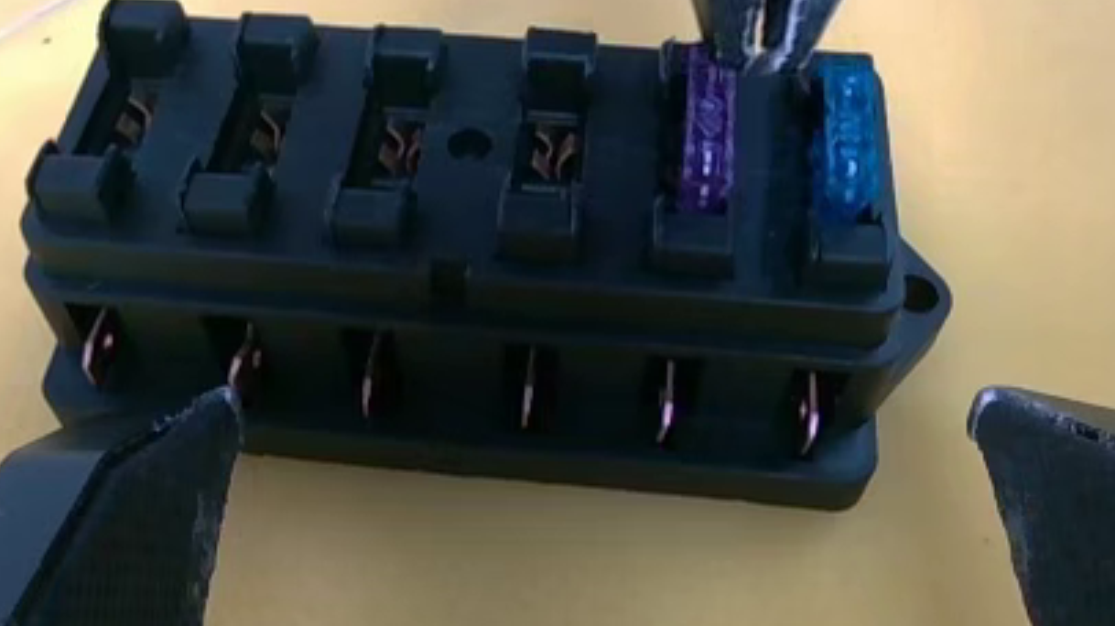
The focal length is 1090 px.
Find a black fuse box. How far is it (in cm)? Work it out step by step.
Location: (424, 237)
Edge pixels: (30, 205), (946, 291)
Apparent size = sqrt((946 - 30)^2 + (291 - 205)^2) = 920 px
Real size ≈ 10.5 cm
Distance = focal length * real size / apparent size = 1090 * 10.5 / 920 = 12.4 cm
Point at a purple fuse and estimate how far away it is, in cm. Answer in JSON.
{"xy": [709, 122], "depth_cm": 11.6}
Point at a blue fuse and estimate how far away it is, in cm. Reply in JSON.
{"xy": [844, 149], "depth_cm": 11.3}
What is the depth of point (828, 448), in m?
0.12
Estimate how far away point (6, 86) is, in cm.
16.9
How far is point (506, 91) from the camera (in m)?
0.12
